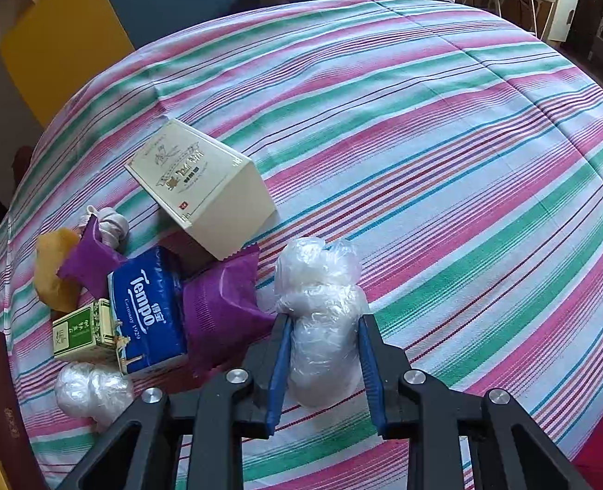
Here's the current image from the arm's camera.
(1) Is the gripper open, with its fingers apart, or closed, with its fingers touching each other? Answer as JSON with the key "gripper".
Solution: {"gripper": "open"}
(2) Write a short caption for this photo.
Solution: Robot gripper at a cluttered striped tablecloth
(3) What's the depth of the purple packet at (224, 303) in this frame in millimetres? Format: JSON
Solution: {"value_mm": 131}
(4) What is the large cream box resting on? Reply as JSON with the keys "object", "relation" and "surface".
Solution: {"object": "large cream box", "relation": "on", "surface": "striped tablecloth"}
(5) Guess how far the cream box at (201, 187) is from the lens. [millimetres] Format: JSON
Solution: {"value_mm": 143}
